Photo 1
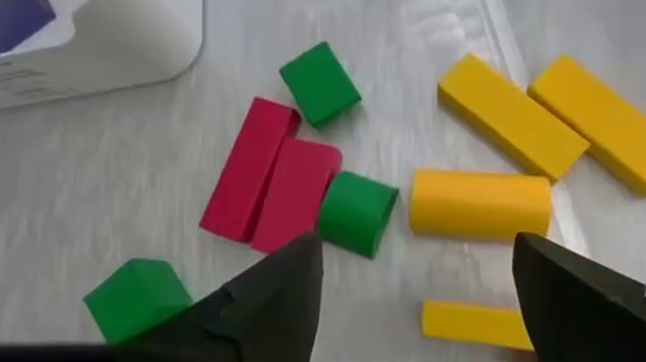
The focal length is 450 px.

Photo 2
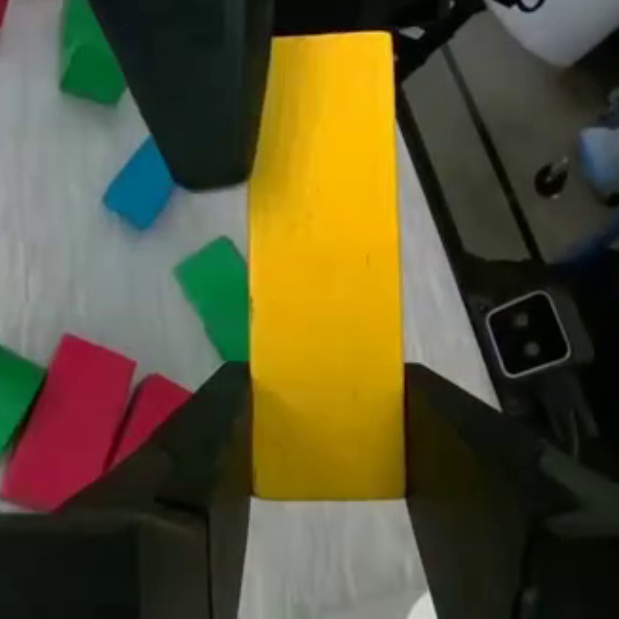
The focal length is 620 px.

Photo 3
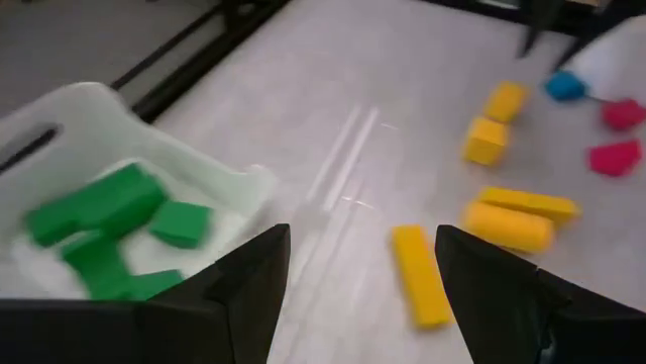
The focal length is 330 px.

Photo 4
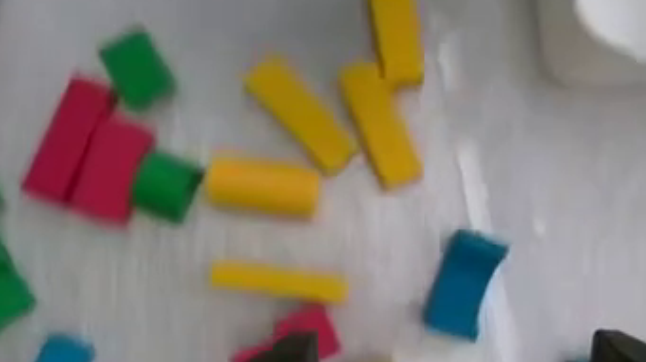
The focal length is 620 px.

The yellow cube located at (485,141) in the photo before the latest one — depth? It's about 30.3 cm away.
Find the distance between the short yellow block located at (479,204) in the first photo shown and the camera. That's 19.4 cm.
